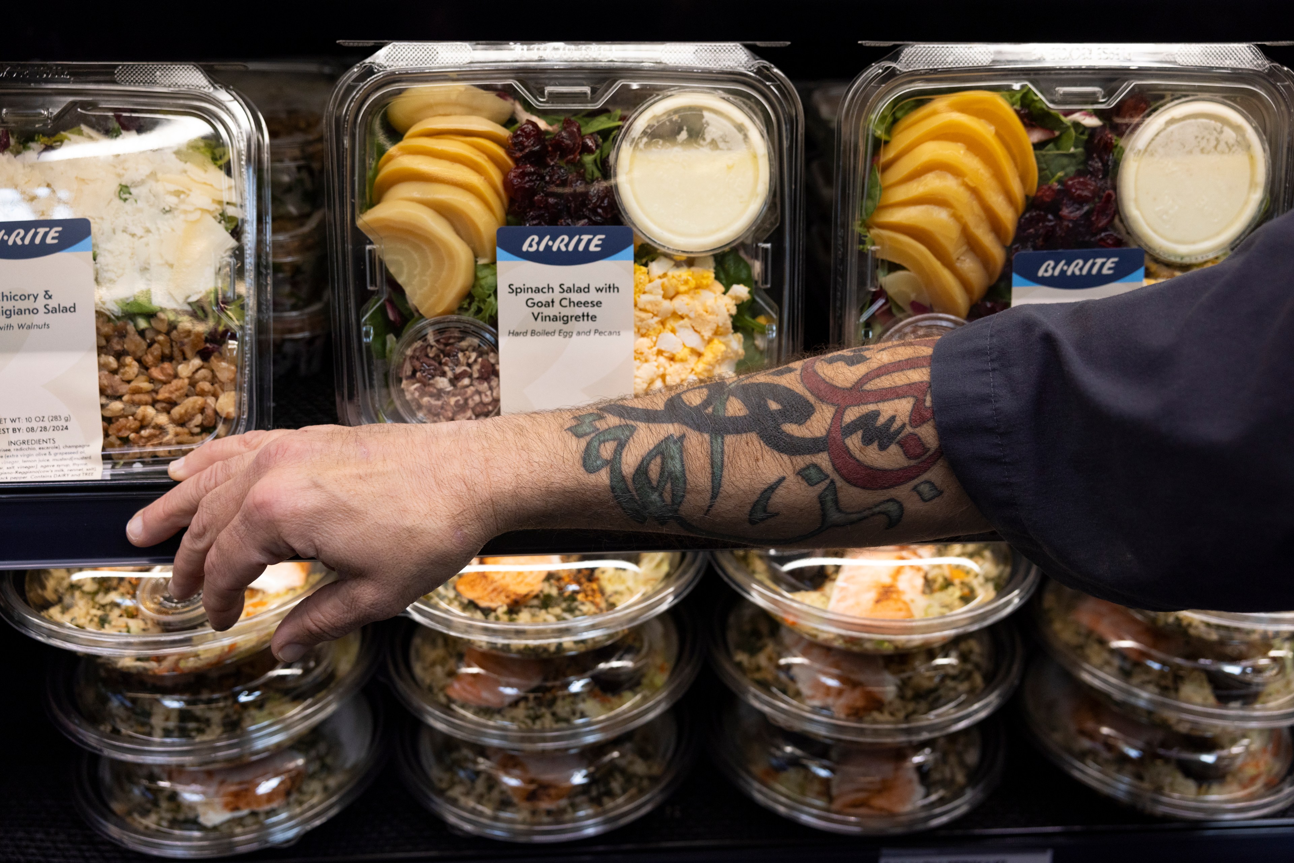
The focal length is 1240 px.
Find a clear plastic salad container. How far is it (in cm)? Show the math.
Pixel: (564, 171)
Opposite edges: (331, 198), (797, 194)
Size in pixels = sqrt((797 - 331)**2 + (198 - 194)**2) = 466 px
True size ~ 22.0 cm
Depth = focal length * true size / size in pixels = 1240 * 22.0 / 466 = 58.5 cm
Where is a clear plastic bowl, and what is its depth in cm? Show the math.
Pixel: (209, 704)
Opposite edges: (58, 725), (366, 678)
Size in pixels = sqrt((366 - 58)**2 + (725 - 678)**2) = 312 px
True size ~ 16.6 cm
Depth = focal length * true size / size in pixels = 1240 * 16.6 / 312 = 66.0 cm
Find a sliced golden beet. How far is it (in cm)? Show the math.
Pixel: (990, 117)
Opposite edges: (934, 98), (1037, 161)
Size in pixels = sqrt((1037 - 934)**2 + (161 - 98)**2) = 121 px
True size ~ 5.7 cm
Depth = focal length * true size / size in pixels = 1240 * 5.7 / 121 = 58.4 cm
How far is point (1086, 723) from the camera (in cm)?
75.8
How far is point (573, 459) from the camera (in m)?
0.488
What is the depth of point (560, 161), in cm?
58.6
